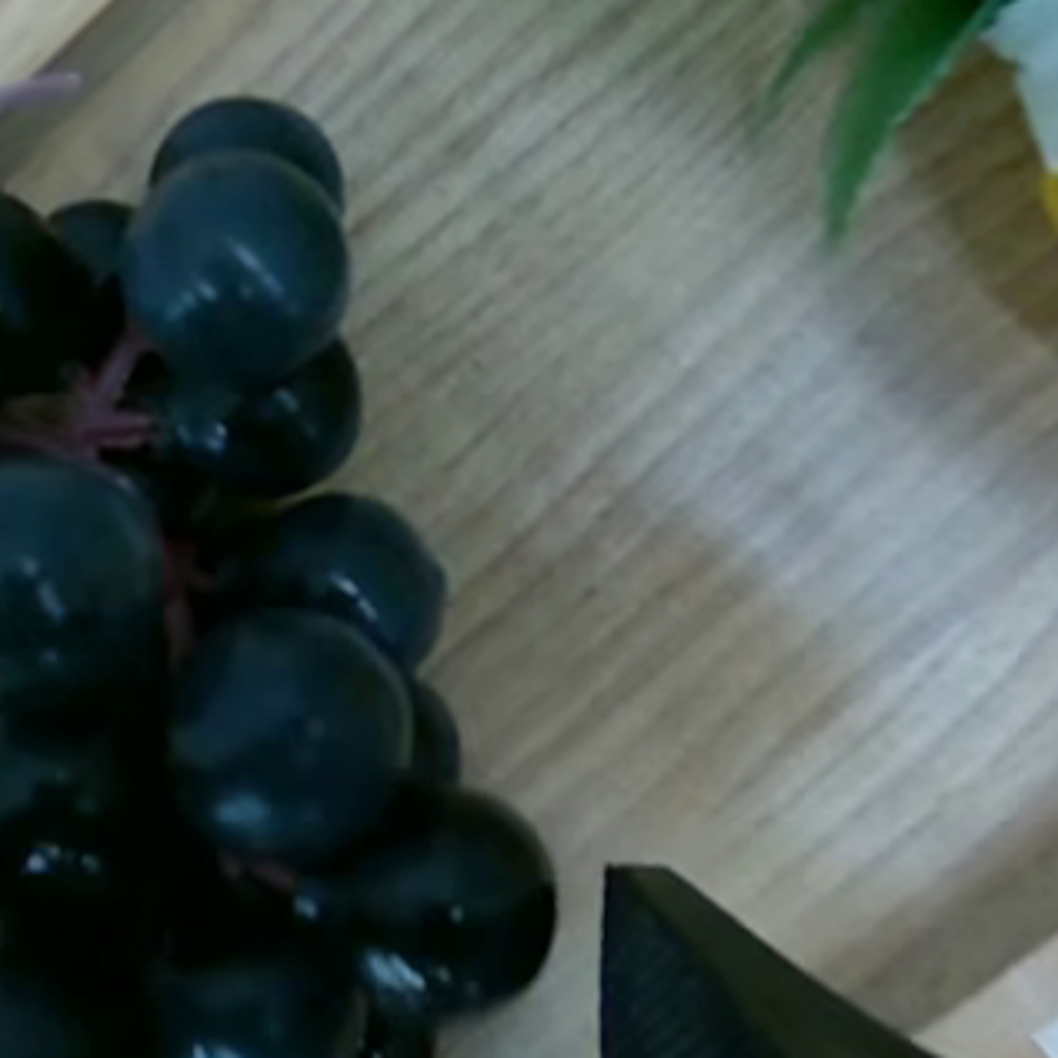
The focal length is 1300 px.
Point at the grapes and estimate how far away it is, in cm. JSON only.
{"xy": [181, 759], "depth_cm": 10.4}
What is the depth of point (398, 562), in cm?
12.6
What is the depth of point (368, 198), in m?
0.15
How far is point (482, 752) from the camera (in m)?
0.16
